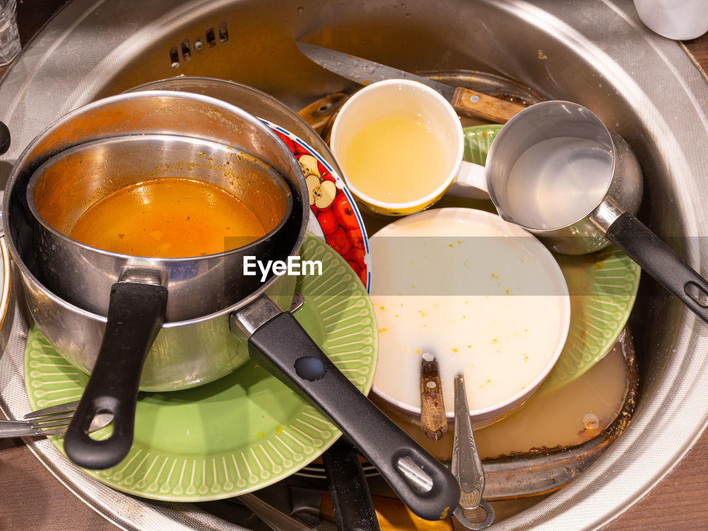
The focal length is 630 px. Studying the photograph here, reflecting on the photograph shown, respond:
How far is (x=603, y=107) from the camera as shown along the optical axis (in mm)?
828

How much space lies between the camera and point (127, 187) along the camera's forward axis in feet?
1.97

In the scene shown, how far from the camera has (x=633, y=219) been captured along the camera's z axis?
67 centimetres

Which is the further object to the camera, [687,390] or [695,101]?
[695,101]

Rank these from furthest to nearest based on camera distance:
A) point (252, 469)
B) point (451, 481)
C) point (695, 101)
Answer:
point (695, 101) → point (252, 469) → point (451, 481)

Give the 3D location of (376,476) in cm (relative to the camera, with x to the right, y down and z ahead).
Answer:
(2, 23, 68)

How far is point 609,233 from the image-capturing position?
68 cm

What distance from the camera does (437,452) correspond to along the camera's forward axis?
714mm

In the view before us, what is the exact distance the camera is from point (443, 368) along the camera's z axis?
725 mm

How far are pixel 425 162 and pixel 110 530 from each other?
0.55m

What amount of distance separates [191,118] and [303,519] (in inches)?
16.4

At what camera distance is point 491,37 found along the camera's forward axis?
882 mm

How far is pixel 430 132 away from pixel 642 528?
0.51 meters

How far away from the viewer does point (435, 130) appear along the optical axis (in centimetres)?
82

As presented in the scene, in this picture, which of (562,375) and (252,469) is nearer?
(252,469)

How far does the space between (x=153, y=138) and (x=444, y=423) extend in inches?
16.2

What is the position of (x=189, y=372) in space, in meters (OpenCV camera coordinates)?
(-0.13, 0.09, 0.50)

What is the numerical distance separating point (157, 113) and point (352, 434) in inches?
13.2

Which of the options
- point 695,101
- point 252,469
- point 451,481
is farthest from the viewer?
point 695,101

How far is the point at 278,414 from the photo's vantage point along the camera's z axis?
56 cm

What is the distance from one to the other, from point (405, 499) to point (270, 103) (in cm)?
55

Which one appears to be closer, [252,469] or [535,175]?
[252,469]

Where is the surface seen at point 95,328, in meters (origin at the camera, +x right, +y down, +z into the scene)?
(-0.18, 0.05, 0.44)
